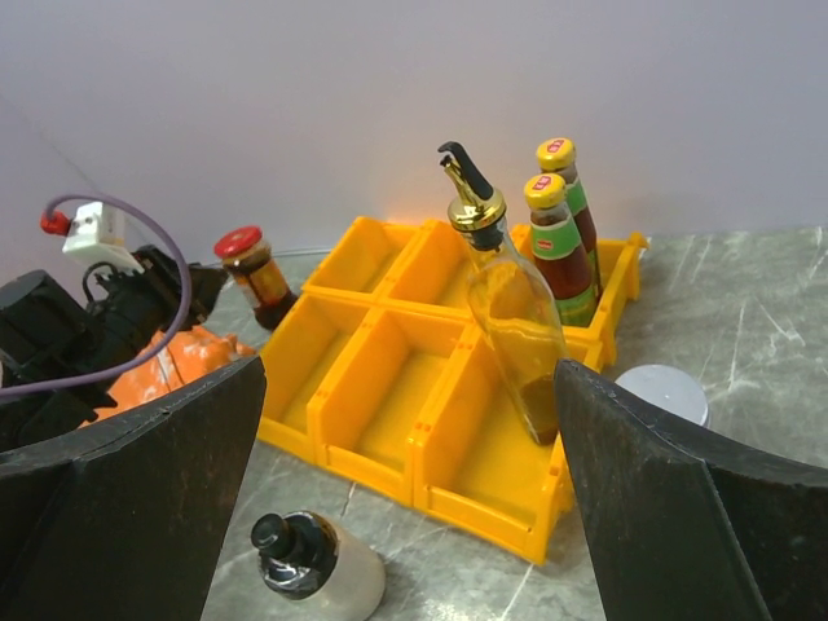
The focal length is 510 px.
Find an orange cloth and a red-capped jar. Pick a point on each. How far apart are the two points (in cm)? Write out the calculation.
Orange cloth: pixel (197, 352), depth ≈ 66.1 cm
Red-capped jar: pixel (246, 252), depth ≈ 60.5 cm
Difference in the image plane ≈ 15.0 cm
Depth difference = 66.1 - 60.5 = 5.6 cm
Distance = sqrt(difference in the image plane^2 + depth difference^2) = sqrt(15.0^2 + 5.6^2) = 16.0 cm
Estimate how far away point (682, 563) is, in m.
0.075
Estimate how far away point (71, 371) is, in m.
0.406
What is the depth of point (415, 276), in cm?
59.6
